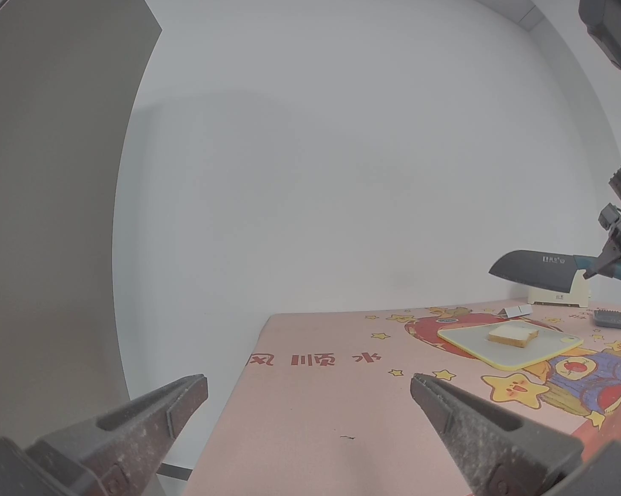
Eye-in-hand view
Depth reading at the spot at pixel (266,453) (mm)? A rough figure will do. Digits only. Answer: 126
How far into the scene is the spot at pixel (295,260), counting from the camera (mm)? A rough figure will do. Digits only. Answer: 654
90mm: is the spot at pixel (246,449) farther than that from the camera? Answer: yes
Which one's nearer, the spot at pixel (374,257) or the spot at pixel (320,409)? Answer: spot at pixel (320,409)
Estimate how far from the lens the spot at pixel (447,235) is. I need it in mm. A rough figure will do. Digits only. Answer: 699
